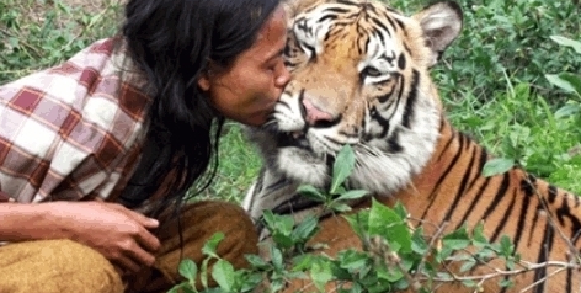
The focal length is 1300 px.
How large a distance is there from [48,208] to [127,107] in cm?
27

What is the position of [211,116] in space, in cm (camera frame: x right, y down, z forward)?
(-17, -7, 282)

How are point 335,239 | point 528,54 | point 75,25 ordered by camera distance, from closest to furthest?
1. point 335,239
2. point 528,54
3. point 75,25

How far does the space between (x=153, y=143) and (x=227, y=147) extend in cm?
209

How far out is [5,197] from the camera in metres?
2.71

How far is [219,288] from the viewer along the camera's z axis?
2.72 meters

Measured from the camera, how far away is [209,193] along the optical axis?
4469mm

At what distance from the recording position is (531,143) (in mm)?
4410

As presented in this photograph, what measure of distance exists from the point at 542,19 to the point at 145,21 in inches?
108

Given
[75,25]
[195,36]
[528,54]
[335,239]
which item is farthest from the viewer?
[75,25]

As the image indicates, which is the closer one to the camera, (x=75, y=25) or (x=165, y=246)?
(x=165, y=246)

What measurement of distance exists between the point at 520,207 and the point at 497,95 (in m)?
1.82

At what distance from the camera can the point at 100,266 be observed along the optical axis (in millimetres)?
2682

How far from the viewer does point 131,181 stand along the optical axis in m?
2.90

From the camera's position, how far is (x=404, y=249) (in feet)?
8.22

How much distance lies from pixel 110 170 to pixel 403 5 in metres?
2.84

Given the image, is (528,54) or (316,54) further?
(528,54)

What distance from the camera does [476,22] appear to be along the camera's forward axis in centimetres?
533

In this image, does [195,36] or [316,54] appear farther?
[316,54]

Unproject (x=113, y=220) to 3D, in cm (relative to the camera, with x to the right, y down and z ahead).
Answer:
(-37, 16, 274)

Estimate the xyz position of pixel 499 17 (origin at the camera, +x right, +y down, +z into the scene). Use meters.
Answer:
(0.81, -0.50, 5.09)

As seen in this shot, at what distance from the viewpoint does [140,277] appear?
3.03 metres

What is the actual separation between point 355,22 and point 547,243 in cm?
74
